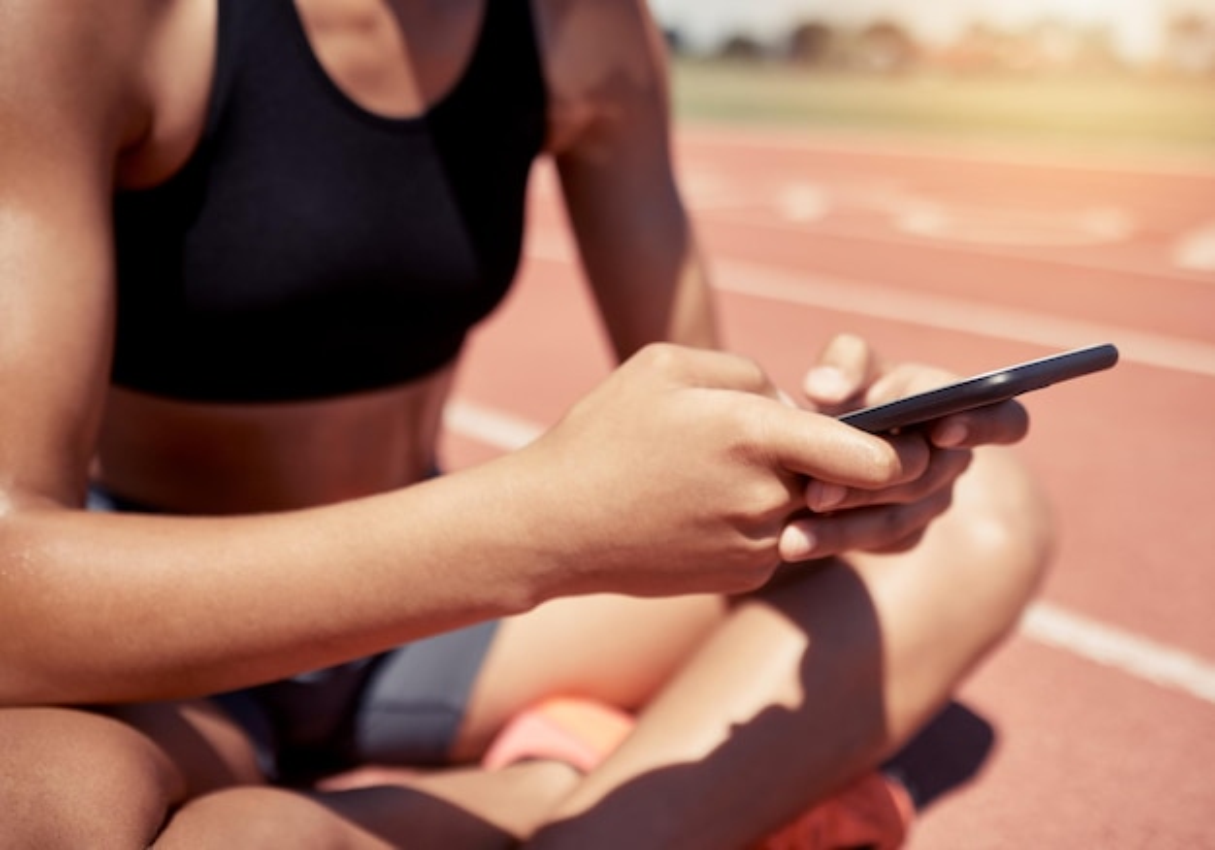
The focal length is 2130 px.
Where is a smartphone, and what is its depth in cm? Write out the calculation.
Position in the image: (983, 389)
Edges: (841, 420), (1116, 352)
Size in pixels = sqrt((1116 - 841)**2 + (420 - 352)**2) = 283 px
True size ~ 10.7 cm
Depth = focal length * true size / size in pixels = 2130 * 10.7 / 283 = 80.5 cm
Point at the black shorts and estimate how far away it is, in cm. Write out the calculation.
Position in the image: (358, 703)
Edges: (90, 509), (462, 719)
Size in pixels = sqrt((462 - 90)**2 + (719 - 509)**2) = 427 px
True size ~ 21.3 cm
Depth = focal length * true size / size in pixels = 2130 * 21.3 / 427 = 106.3 cm
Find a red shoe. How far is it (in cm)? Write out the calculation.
Position in the image: (559, 734)
Edges: (490, 746), (631, 722)
Size in pixels = sqrt((631 - 490)**2 + (746 - 722)**2) = 143 px
True size ~ 7.1 cm
Depth = focal length * true size / size in pixels = 2130 * 7.1 / 143 = 105.8 cm
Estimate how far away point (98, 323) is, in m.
0.846
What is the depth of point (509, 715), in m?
1.087
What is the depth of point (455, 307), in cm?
100.6
